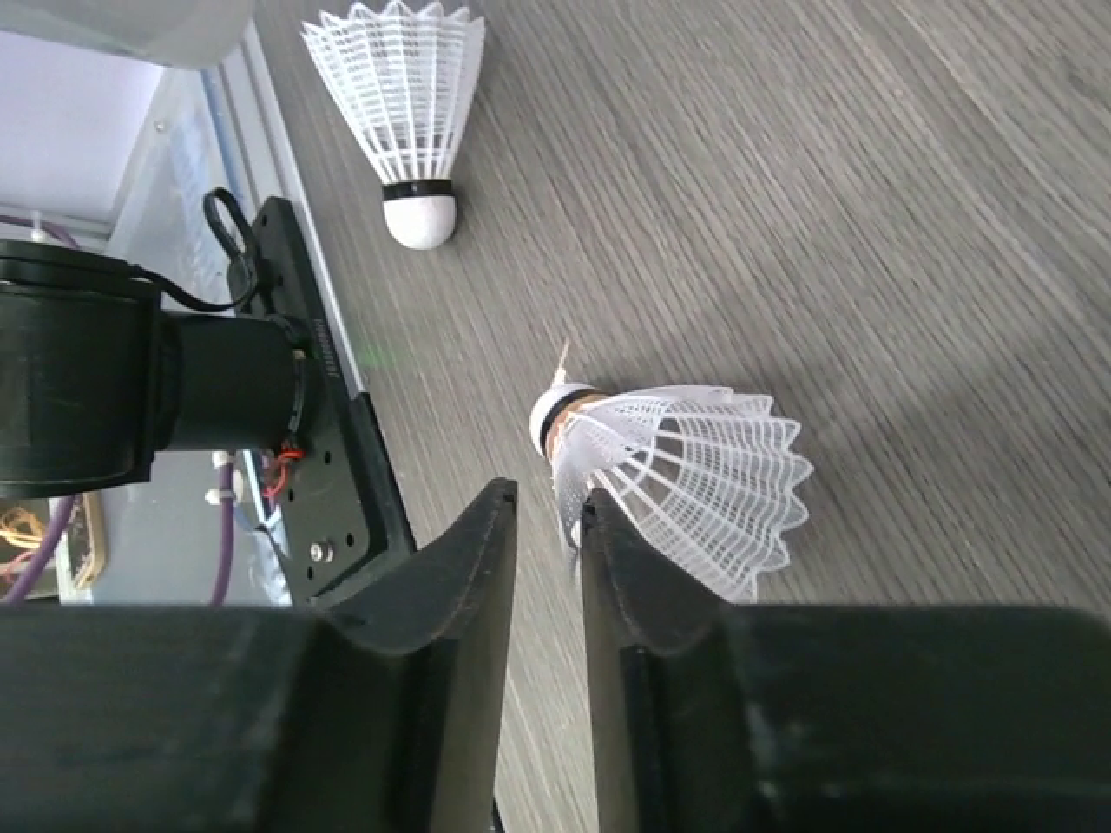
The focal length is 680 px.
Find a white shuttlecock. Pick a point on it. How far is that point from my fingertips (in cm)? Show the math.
Where the fingertips would meet: pixel (545, 498), depth ≈ 14.9 cm
White shuttlecock: pixel (696, 460), depth ≈ 17.4 cm
Forward = object depth - fingertip depth = 17.4 - 14.9 = 2.5 cm
Right of the fingertips ≈ 3.8 cm
Down from the fingertips ≈ -0.6 cm
Straight-line distance = √(forward² + right² + down²) = √(2.5² + 3.8² + (-0.6)²) = 4.6 cm
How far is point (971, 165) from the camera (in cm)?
14.3
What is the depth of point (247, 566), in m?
0.380
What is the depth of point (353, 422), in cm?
30.5
